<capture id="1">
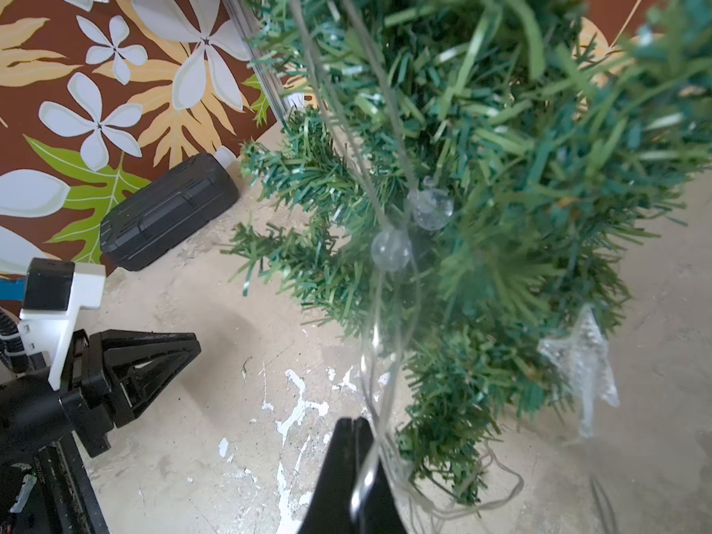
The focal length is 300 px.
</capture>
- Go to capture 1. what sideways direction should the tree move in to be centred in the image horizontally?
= left
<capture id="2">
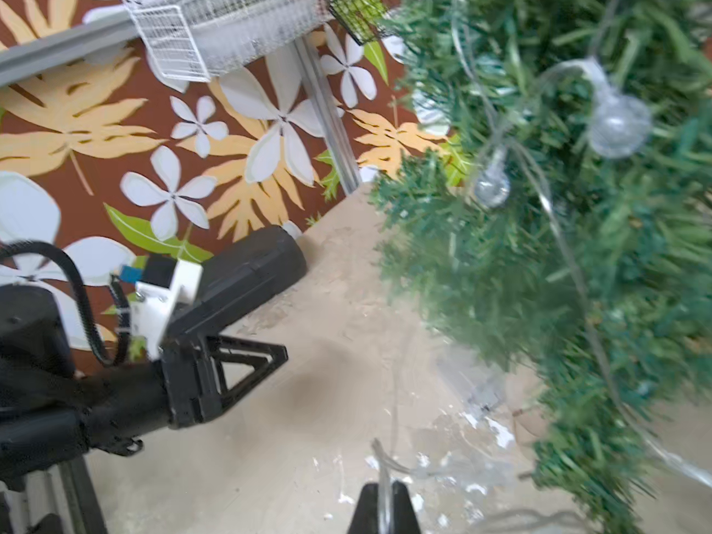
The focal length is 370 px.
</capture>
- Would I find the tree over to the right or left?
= right
